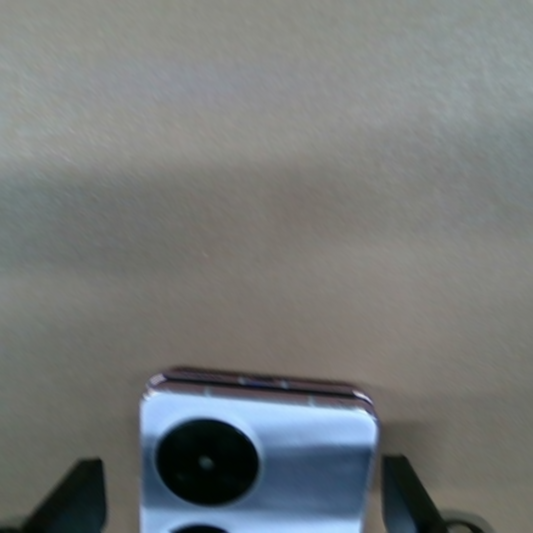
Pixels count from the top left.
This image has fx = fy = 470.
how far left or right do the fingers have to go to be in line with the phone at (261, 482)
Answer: Right: 0.6 centimeters
